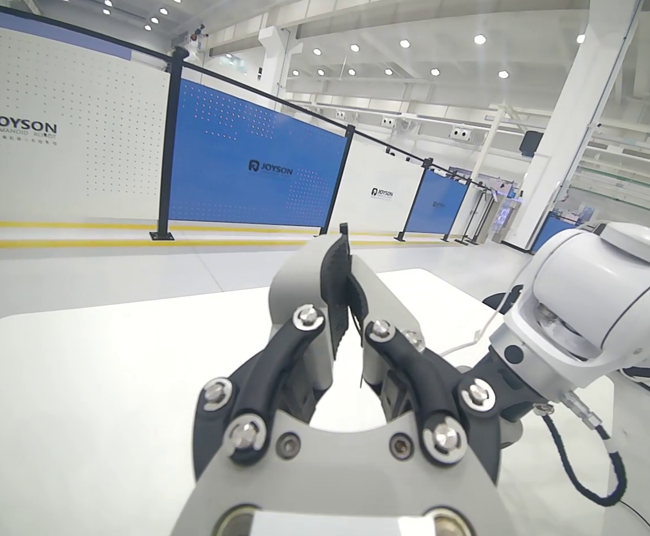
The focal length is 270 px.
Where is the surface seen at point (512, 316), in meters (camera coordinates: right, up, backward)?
(0.161, -0.042, -0.219)

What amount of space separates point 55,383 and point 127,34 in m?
9.224

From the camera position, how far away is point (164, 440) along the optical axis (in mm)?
261

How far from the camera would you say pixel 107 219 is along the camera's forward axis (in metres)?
1.751

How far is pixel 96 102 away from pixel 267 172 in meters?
1.091

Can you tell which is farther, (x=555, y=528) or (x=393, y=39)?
(x=393, y=39)

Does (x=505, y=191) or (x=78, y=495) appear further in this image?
(x=505, y=191)

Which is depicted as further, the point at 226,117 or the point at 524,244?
the point at 524,244

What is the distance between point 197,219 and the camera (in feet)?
6.635

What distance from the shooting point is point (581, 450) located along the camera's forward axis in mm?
353

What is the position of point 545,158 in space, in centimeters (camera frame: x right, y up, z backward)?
(420.3, 209.9, -461.8)

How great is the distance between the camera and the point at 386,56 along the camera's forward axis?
637.9 cm

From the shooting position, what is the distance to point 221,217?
212.8 centimetres

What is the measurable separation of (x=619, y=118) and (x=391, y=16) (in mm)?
5644

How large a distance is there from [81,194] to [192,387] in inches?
72.47

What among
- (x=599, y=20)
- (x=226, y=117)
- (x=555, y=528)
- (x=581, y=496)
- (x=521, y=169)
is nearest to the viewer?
(x=555, y=528)

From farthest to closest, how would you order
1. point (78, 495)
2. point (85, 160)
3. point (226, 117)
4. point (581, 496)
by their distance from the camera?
point (226, 117) → point (85, 160) → point (581, 496) → point (78, 495)

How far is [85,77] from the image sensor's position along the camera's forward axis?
1.292 meters

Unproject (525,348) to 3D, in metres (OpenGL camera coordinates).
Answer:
(0.160, -0.065, -0.202)

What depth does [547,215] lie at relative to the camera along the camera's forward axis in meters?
4.712

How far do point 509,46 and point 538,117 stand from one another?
6.039 ft

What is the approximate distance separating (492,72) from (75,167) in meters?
8.245

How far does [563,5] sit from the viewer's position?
13.269 ft
